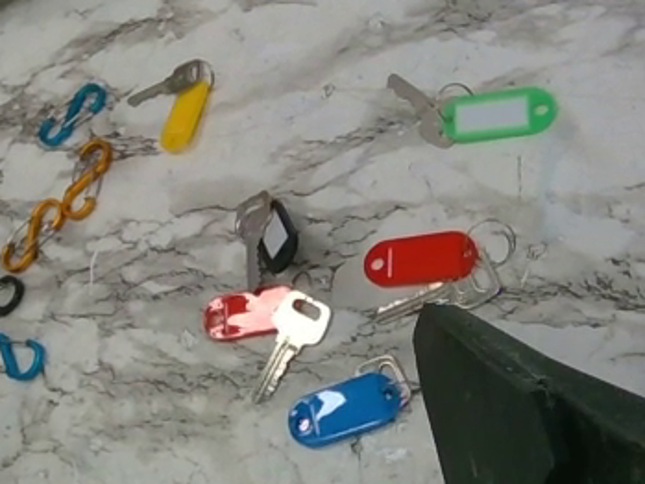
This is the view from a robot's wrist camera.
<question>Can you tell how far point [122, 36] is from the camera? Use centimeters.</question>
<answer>The depth is 46.0 centimeters.</answer>
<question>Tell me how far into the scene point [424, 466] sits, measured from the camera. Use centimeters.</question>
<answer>Depth: 28.7 centimeters.</answer>
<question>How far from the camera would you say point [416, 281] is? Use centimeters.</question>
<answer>Maybe 31.5 centimeters.</answer>
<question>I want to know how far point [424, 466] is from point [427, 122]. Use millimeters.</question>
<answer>About 155 millimeters, straight-line.</answer>
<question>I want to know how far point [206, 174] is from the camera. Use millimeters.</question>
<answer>Roughly 387 millimeters.</answer>
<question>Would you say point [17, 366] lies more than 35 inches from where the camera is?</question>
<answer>nope</answer>
